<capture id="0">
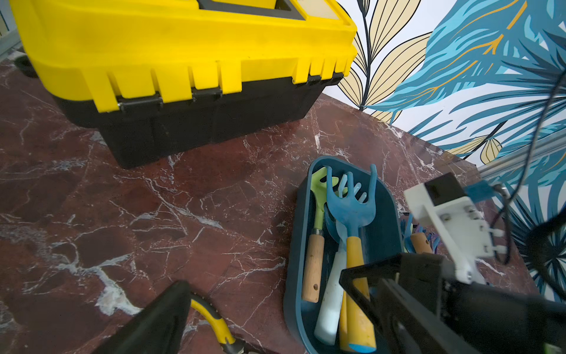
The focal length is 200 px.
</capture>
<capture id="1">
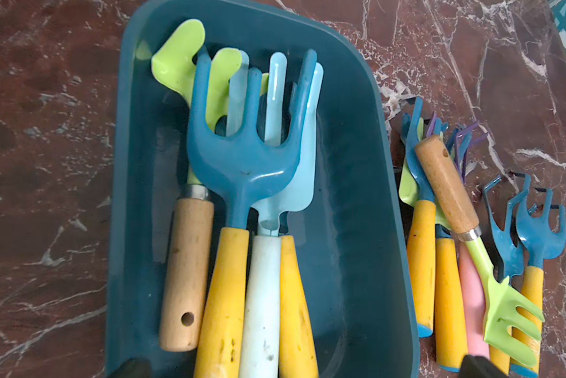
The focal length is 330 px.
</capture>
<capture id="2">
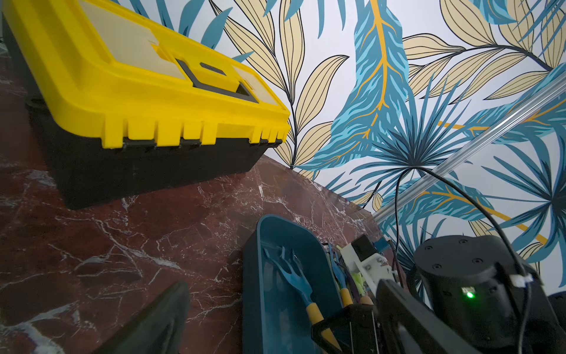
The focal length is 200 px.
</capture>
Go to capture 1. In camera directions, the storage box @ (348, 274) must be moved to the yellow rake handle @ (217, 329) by 81 millimeters left, 10 millimeters down and 74 millimeters back.
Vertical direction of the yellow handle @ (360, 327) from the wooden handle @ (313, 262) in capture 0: down
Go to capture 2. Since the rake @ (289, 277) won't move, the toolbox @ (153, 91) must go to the right in the image to meet it.
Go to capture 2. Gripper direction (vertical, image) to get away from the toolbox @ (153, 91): down.
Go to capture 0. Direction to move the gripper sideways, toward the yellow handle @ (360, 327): right.
